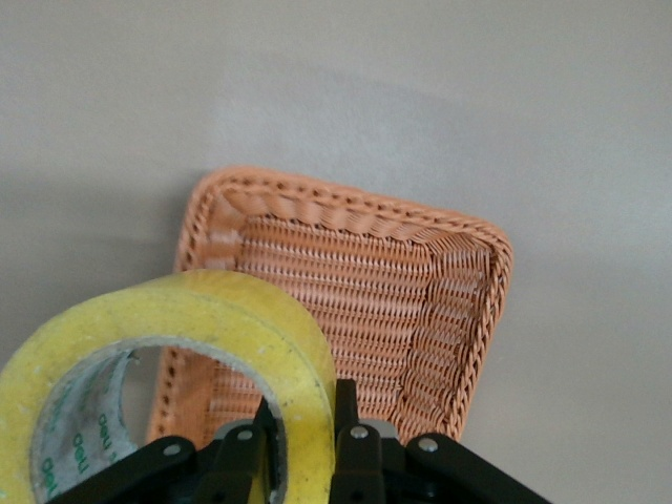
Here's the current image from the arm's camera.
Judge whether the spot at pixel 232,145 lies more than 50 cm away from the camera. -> no
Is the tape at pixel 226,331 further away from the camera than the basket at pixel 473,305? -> no
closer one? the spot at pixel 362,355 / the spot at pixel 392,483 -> the spot at pixel 392,483
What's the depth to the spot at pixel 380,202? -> 28.6 cm
